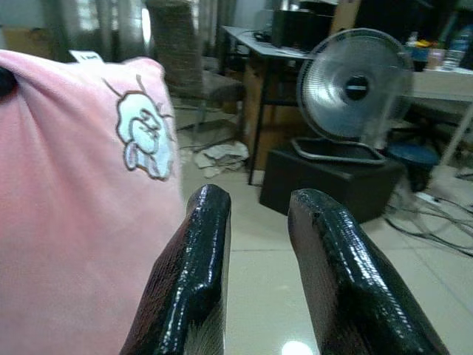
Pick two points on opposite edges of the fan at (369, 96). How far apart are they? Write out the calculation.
True size ≈ 42.0 cm
Opposite edges: (297, 90), (409, 100)
Size in the image = √((409 - 297)² + (100 - 90)²) = 112 px
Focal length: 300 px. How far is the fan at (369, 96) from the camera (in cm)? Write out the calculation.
Depth = focal length · true size / size in the image = 300 · 42.0 / 112 = 112.5 cm
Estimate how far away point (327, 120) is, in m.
1.18
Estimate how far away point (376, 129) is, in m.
1.17
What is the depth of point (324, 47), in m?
1.13
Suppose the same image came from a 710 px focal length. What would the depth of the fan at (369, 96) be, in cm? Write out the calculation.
Depth = focal length · true size / size in the image = 710 · 42.0 / 112 = 266.2 cm
